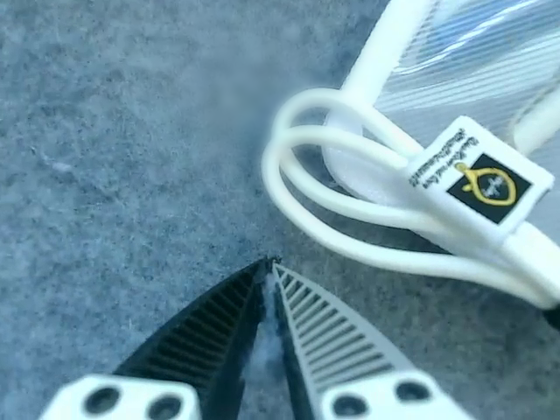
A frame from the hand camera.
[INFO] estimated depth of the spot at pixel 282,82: 14.4cm
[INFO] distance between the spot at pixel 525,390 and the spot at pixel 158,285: 12.9cm
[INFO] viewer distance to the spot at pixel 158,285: 14.2cm
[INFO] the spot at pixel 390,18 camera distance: 14.0cm
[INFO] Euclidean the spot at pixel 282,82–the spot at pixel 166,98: 4.3cm
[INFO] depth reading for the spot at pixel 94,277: 14.4cm
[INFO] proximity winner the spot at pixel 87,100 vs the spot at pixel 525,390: The spot at pixel 525,390
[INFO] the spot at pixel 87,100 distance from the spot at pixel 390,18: 11.6cm
